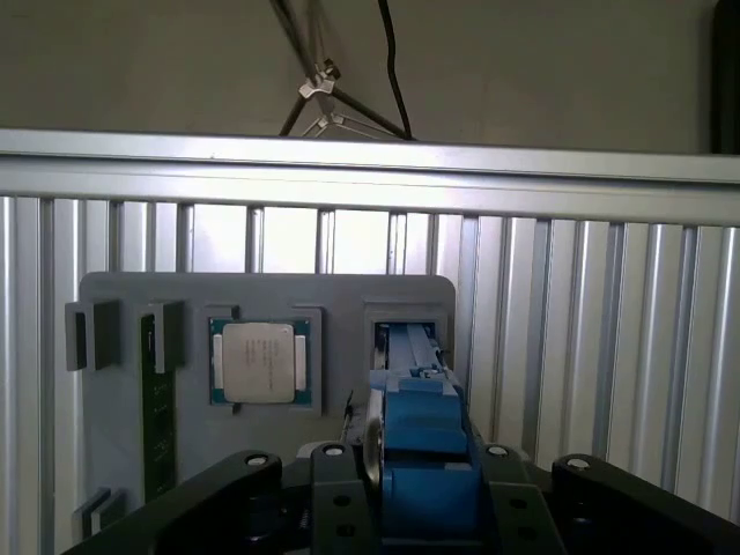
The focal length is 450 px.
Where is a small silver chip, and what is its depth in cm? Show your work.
Location: (258, 361)
Opposite edges: (259, 323), (259, 402)
Size in pixels = 402 − 323 = 79 px
Physical size ≈ 4.2 cm
Depth = focal length × physical size ÷ size in pixels = 450 × 4.2 ÷ 79 = 23.9 cm
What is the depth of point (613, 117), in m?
1.040
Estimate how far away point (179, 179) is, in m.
0.251
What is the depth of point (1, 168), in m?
0.254
